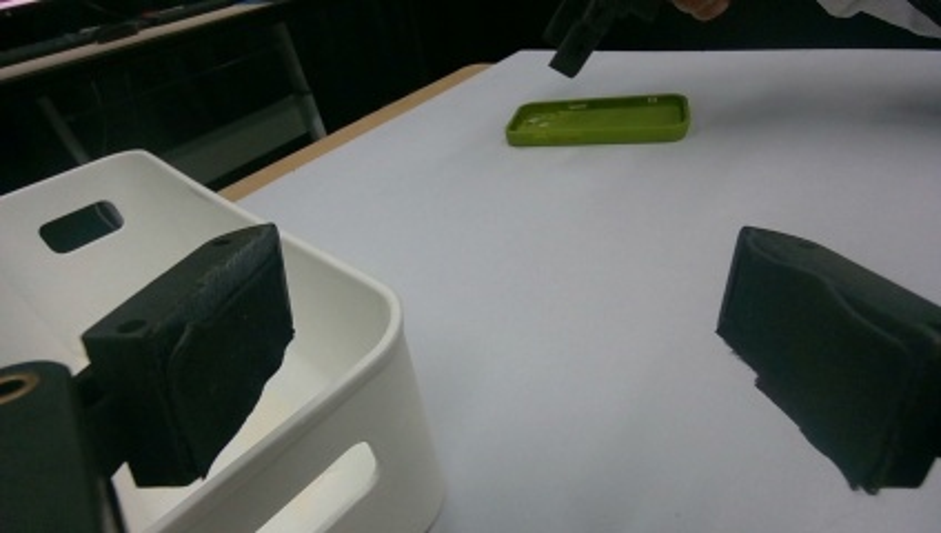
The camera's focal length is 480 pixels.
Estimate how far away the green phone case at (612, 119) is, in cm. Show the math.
Actual span ~ 15.8 cm
Edges: (506, 125), (688, 116)
Apparent span = sqrt((688 - 506)**2 + (125 - 116)**2) = 182 px
Distance = focal length * actual span / apparent span = 480 * 15.8 / 182 = 41.7 cm
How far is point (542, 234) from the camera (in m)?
0.318
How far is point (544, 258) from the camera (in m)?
0.296
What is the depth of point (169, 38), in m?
1.021
